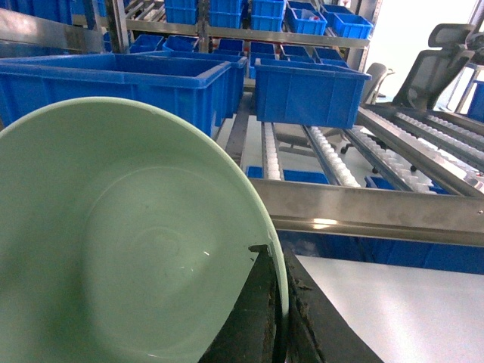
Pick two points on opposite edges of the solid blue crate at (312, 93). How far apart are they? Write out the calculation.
Actual size ≈ 33.2 cm
Edge pixels: (256, 89), (360, 98)
Apparent size = √((360 − 256)² + (98 − 89)²) = 104 px
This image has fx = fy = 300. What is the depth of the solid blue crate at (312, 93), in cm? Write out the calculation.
Distance from the camera = focal length × actual size / apparent size = 300 × 33.2 / 104 = 95.8 cm
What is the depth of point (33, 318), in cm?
12.3
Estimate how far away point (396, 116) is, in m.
1.326
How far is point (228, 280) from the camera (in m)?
0.120
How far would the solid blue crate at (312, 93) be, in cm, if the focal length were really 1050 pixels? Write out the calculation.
Distance from the camera = focal length × actual size / apparent size = 1050 × 33.2 / 104 = 335.2 cm
